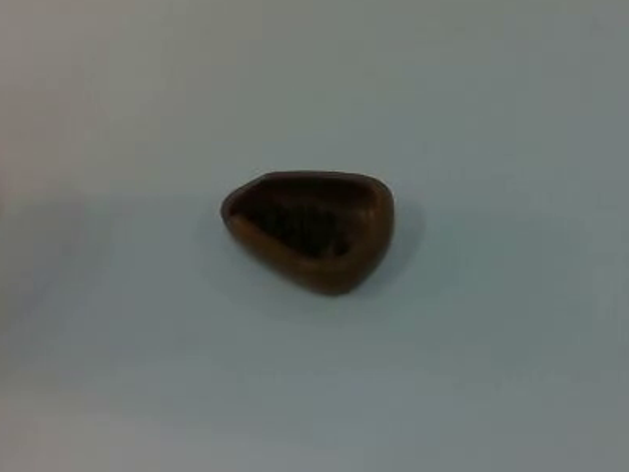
In terms of distance to the camera, which is greater: the point at x=221, y=123 or the cup at x=307, y=228? the point at x=221, y=123
In terms of distance to the camera, which is greater: the point at x=493, y=361 or the point at x=143, y=162? the point at x=143, y=162
In terms of distance to the camera, which is greater: the point at x=469, y=329 or the point at x=77, y=23? the point at x=77, y=23
In terms of distance to the camera, which is greater: the point at x=537, y=318 or the point at x=491, y=59? the point at x=491, y=59
I want to know how far the point at x=77, y=23 is from the cup at x=307, y=228. [centimetres] roughly 28.0 centimetres
